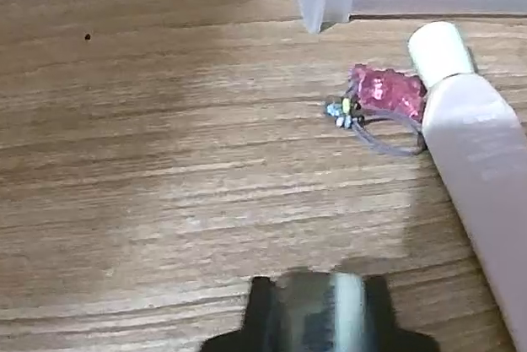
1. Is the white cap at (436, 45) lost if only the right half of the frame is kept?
no
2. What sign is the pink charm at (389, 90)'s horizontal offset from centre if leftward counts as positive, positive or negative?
negative
